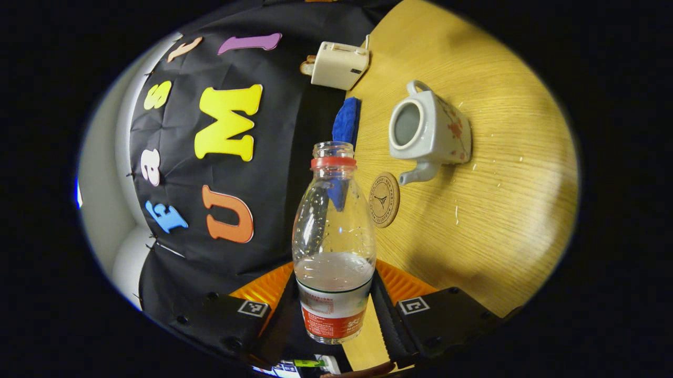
As seen in the photo, which lies farther from the camera: the point at (240, 124) or the point at (376, 69)? The point at (240, 124)
how far is the point at (240, 124) from the point at (252, 144) in real life
I need it in centimetres. Round it. 11 cm
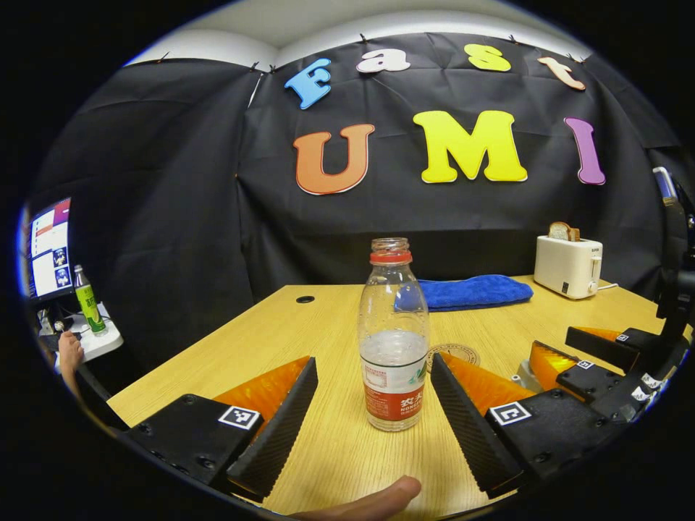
As seen in the photo, which lies farther from the camera: the point at (423, 422) or the point at (482, 247)? The point at (482, 247)
how far is the point at (482, 247) from the point at (319, 265) in real life
I need it in centimetres. Round it. 51 cm
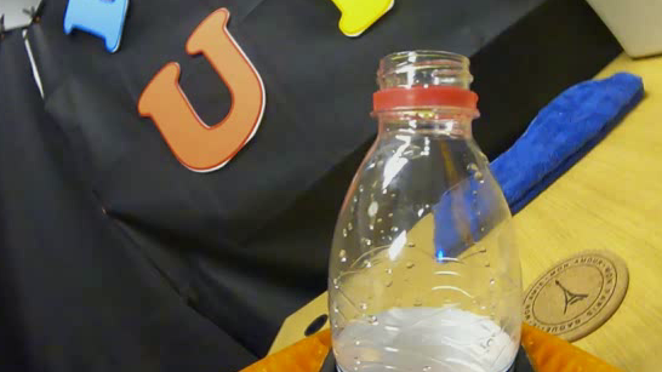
As seen in the photo, which lies farther from the camera: the point at (600, 326) or the point at (426, 350)? The point at (600, 326)
how far is the point at (450, 279) from the point at (600, 326) in real life
I need it in centimetres. Round it. 16 cm
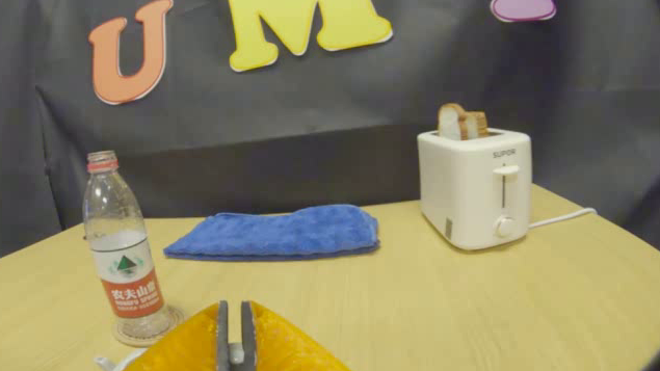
As seen in the photo, which lies farther from the camera: the bottle at (123, 254) or the point at (9, 121)? The point at (9, 121)
how far is the bottle at (123, 254) from the point at (451, 140) in real life
I need it in centimetres. Round it. 47 cm
